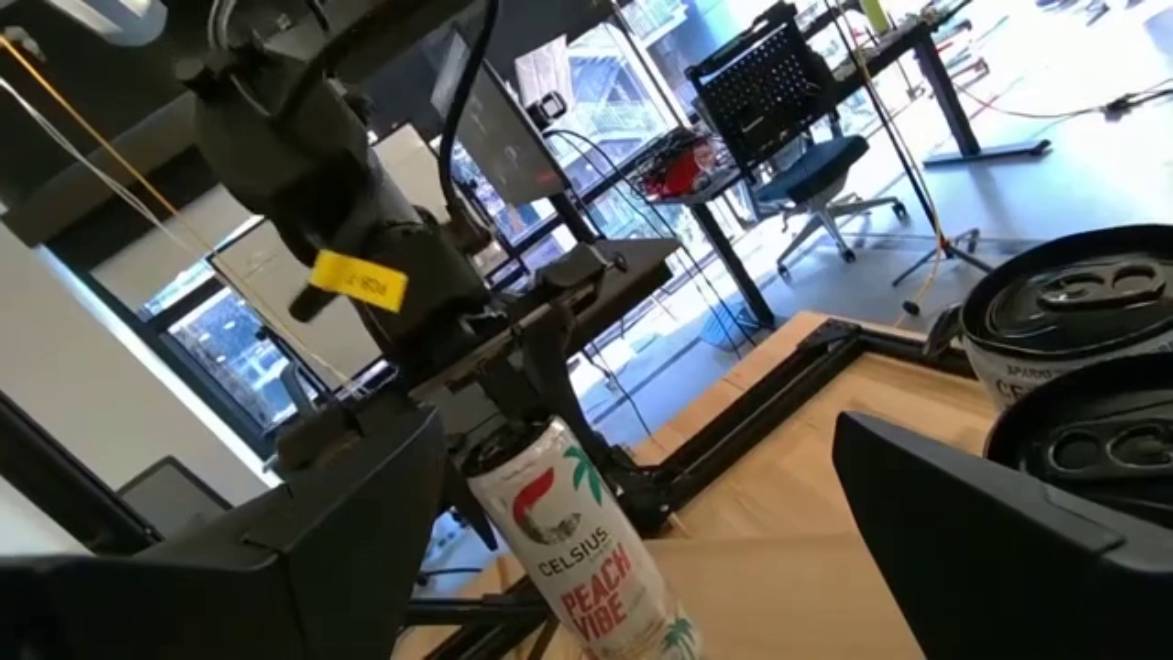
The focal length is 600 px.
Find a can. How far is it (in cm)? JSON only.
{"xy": [536, 483], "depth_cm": 27.4}
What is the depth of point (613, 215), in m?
3.421
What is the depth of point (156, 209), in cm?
293.9
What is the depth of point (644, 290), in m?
1.093
